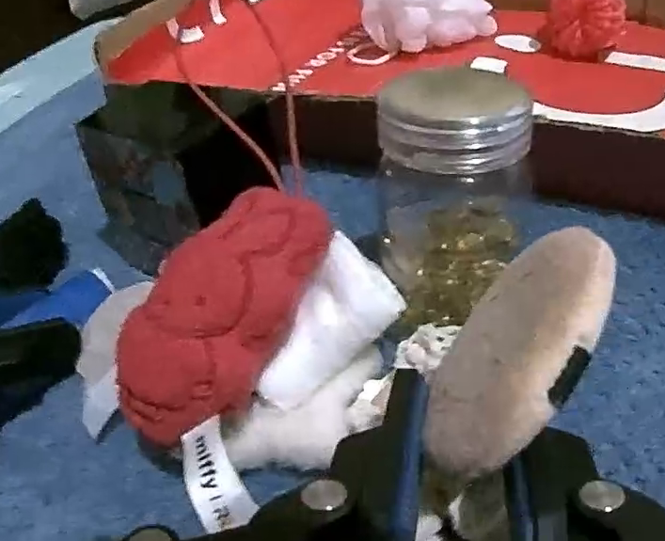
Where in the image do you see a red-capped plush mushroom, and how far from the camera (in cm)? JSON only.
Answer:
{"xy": [222, 322], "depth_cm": 13.0}

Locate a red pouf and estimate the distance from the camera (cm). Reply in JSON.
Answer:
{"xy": [585, 10], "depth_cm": 29.5}

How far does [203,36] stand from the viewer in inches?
14.48

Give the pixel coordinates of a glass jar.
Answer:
(458, 189)

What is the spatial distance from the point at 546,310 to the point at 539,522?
0.112 ft

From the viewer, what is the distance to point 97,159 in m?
0.20

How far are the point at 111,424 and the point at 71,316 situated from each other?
5.0 cm

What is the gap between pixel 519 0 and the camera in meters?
0.40

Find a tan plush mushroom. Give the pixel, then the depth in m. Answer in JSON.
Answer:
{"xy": [523, 340], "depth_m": 0.088}

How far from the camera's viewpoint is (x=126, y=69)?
31.3cm

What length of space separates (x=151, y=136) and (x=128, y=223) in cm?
4.9

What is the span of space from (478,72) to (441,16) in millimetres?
201

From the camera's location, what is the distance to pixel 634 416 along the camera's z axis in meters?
0.14

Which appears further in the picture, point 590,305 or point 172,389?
point 172,389

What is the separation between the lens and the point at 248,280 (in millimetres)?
134

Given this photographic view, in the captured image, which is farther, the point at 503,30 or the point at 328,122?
the point at 503,30

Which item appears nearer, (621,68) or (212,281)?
(212,281)

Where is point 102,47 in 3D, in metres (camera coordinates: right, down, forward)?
(-0.139, -0.123, 0.298)

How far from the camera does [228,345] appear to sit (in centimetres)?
13.0

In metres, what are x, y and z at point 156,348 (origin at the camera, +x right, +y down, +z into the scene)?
(-0.041, 0.018, 0.130)

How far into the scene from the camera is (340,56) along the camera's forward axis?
36.5 cm
